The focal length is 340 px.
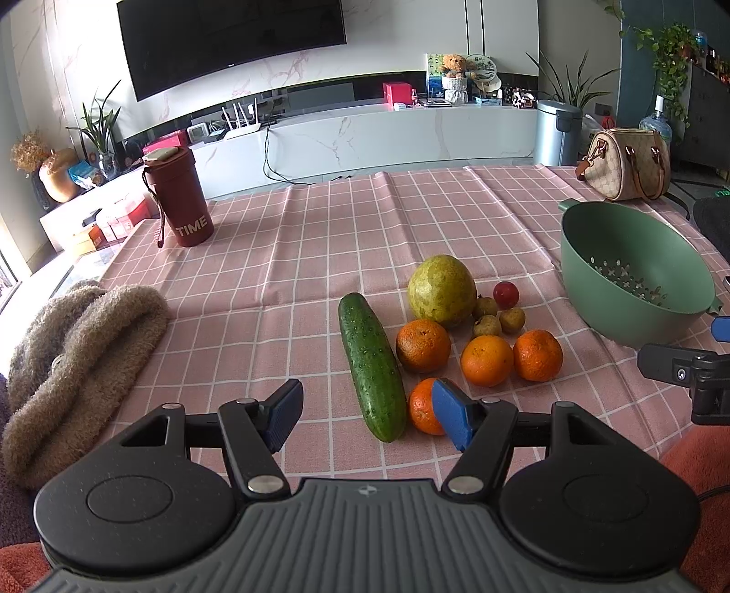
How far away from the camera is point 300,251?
0.45 m

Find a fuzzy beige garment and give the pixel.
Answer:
(69, 365)

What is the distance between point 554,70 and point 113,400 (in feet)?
7.93

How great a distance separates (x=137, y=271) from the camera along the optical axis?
0.48 meters

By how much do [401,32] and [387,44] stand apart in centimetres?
11.0

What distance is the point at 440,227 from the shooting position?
46.5 centimetres

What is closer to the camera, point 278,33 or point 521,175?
point 521,175

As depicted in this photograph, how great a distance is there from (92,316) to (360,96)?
1901 millimetres

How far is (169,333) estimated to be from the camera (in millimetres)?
361

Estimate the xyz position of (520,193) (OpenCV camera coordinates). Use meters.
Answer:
(0.267, -0.194, 0.530)

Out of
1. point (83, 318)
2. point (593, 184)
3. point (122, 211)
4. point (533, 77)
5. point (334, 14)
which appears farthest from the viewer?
point (533, 77)

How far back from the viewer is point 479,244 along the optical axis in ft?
1.39

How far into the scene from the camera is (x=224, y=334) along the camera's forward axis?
35.0 centimetres

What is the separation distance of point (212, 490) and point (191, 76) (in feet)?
6.67

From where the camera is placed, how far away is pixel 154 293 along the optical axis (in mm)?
352

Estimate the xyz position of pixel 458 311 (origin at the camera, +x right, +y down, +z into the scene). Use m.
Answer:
(0.080, 0.006, 0.293)

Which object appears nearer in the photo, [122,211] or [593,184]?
[593,184]

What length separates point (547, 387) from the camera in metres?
0.26
